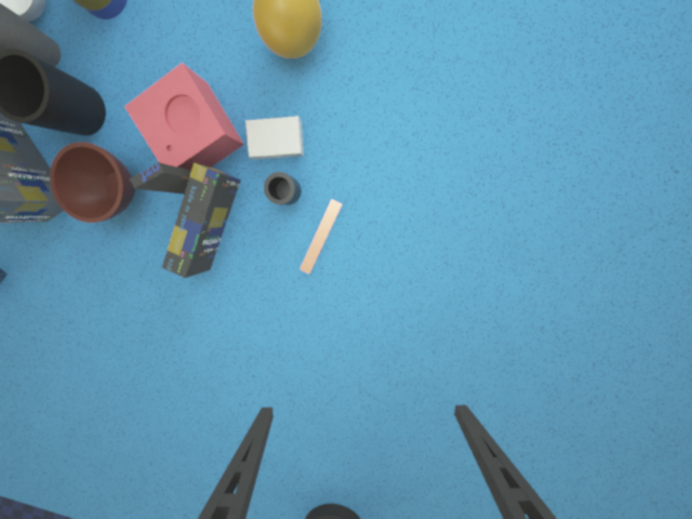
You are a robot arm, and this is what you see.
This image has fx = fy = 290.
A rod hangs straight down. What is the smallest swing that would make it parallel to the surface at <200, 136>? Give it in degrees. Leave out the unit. 90
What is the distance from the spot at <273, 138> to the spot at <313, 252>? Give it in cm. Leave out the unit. 13.5
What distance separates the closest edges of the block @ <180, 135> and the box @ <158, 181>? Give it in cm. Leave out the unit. 0.4
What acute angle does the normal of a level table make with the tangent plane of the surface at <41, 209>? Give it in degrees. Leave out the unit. 0
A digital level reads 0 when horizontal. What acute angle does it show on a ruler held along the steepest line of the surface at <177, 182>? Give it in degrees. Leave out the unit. 90
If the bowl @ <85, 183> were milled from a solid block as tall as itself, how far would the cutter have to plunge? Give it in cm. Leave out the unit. 4.1
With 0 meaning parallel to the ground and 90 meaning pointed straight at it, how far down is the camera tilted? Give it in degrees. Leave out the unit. 80
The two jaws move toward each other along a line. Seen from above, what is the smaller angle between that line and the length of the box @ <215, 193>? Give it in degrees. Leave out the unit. 67
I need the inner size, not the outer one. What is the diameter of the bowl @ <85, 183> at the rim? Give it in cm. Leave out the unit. 7.7
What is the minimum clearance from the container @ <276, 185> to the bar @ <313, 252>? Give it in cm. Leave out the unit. 3.6
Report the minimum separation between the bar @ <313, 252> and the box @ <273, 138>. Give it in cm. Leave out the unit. 6.0
